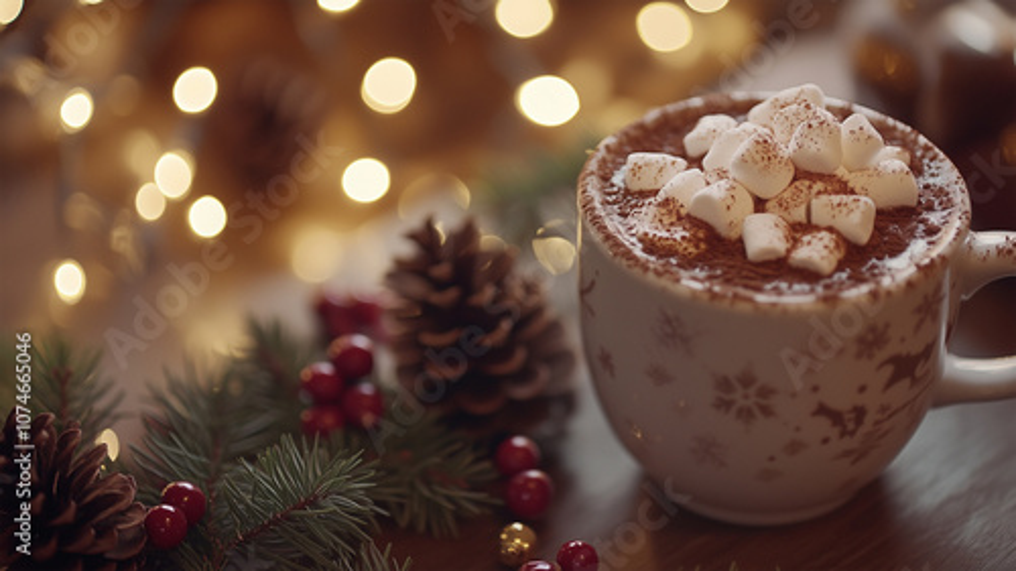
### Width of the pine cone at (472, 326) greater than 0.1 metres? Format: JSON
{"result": false}

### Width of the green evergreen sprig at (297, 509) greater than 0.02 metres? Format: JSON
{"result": true}

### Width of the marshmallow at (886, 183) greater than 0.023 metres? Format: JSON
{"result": false}

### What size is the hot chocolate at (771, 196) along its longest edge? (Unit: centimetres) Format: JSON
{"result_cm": 8.7}

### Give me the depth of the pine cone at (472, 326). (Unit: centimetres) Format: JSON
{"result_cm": 44.8}

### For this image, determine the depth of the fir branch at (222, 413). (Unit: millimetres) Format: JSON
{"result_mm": 443}

